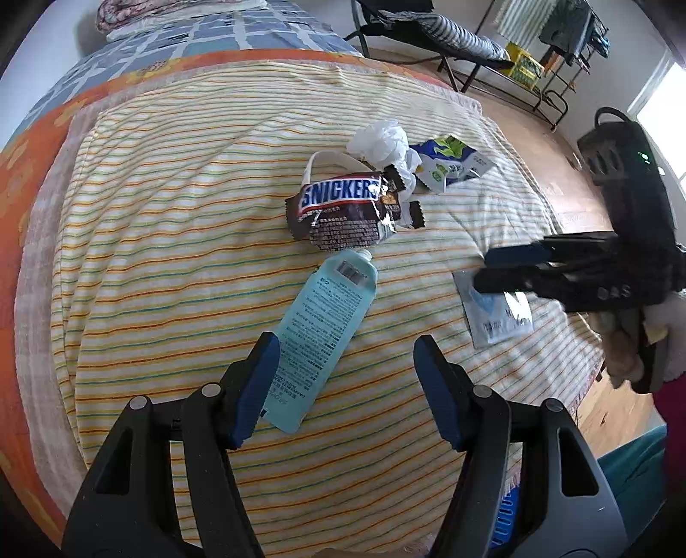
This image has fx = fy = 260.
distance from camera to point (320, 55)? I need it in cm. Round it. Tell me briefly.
Point (320, 55) is at a depth of 35 cm.

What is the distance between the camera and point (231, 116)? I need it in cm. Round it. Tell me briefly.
Point (231, 116) sits 19 cm from the camera.

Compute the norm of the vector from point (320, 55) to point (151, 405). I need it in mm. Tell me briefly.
The real-world distance between point (320, 55) and point (151, 405) is approximately 510 mm.

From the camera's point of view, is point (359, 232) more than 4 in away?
yes

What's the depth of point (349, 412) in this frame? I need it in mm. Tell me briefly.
The depth of point (349, 412) is 125 mm.

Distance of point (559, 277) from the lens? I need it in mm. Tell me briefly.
Point (559, 277) has a depth from the camera of 108 mm.

